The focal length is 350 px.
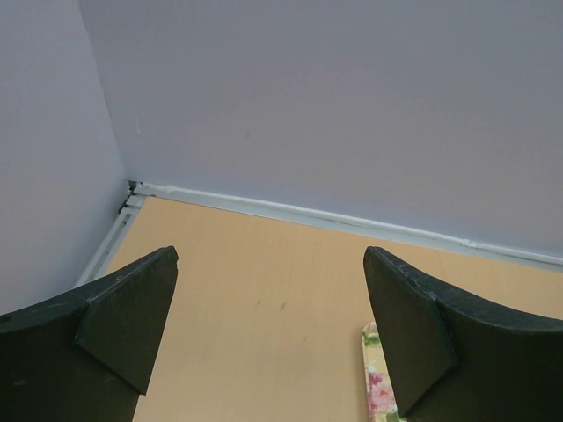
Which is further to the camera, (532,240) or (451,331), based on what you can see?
(532,240)

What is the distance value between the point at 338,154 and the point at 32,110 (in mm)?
388

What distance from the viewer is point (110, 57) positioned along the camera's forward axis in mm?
459

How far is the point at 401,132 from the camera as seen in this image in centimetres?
48.2

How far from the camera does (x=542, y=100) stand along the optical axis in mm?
424

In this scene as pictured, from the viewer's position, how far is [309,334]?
45.2 centimetres

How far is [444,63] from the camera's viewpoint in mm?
408

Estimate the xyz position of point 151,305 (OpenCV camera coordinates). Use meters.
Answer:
(-0.047, 0.032, 0.123)

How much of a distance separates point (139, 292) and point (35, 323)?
0.04 metres

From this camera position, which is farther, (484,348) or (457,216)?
(457,216)

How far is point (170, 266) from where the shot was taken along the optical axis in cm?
14.3

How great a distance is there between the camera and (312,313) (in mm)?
474

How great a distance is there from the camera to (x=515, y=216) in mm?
562

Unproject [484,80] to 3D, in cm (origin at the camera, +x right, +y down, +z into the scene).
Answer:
(24.5, -16.6, 41.6)

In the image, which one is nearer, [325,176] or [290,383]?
[290,383]

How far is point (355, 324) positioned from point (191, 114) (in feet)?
1.25

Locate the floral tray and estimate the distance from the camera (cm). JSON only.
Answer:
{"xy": [374, 387], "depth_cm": 41.4}

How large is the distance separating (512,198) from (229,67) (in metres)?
0.47
